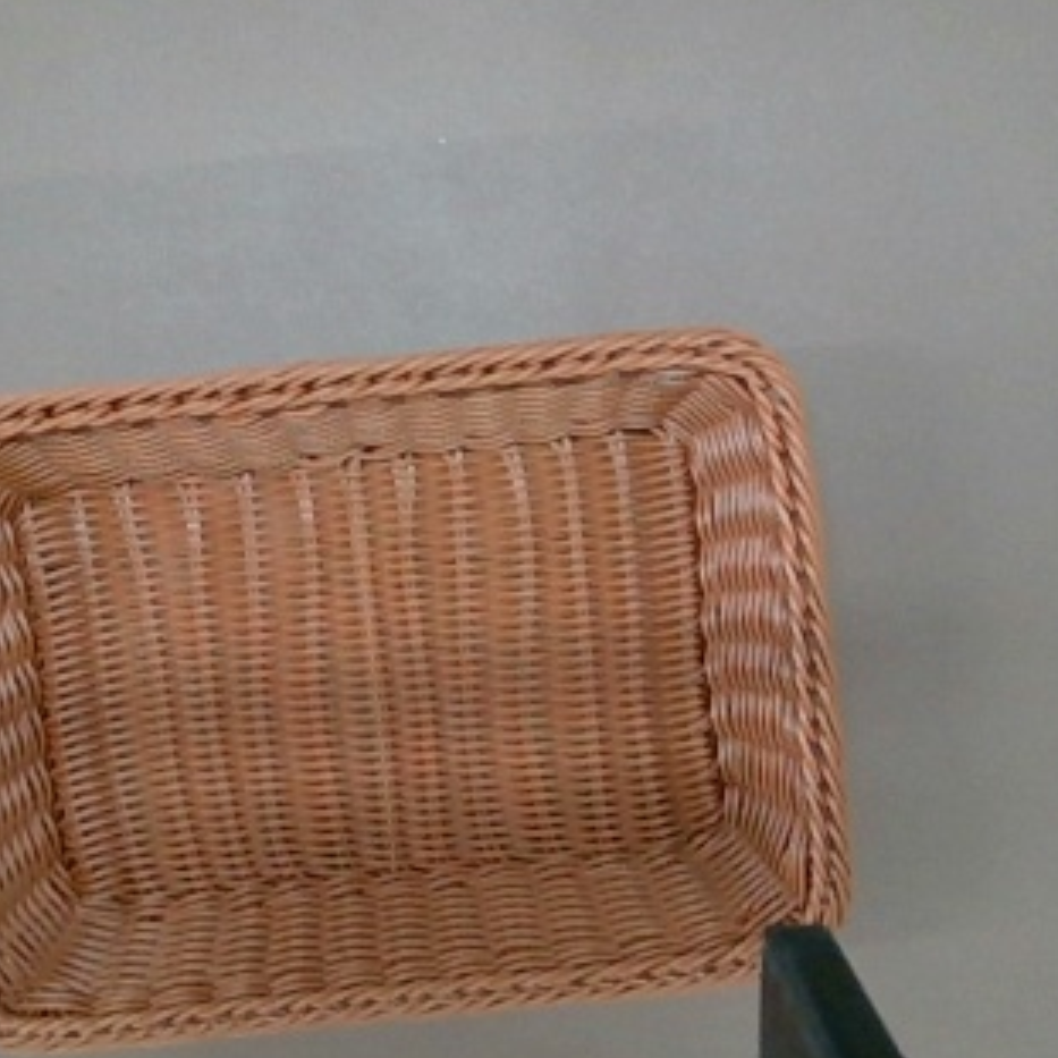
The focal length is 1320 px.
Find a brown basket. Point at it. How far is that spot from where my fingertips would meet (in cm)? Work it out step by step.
Where the fingertips would meet: at (377, 955), depth ≈ 16.4 cm
Brown basket: at (331, 688), depth ≈ 53.5 cm
Ahead = object depth - fingertip depth = 53.5 - 16.4 = 37.1 cm
Right of the fingertips ≈ -4.2 cm
Down from the fingertips ≈ 3.2 cm
Distance = sqrt(ahead^2 + right^2 + down^2) = sqrt(37.1^2 + (-4.2)^2 + 3.2^2) = 37.5 cm
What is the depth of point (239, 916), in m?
0.528
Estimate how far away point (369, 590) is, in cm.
53.3
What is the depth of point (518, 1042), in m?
0.548
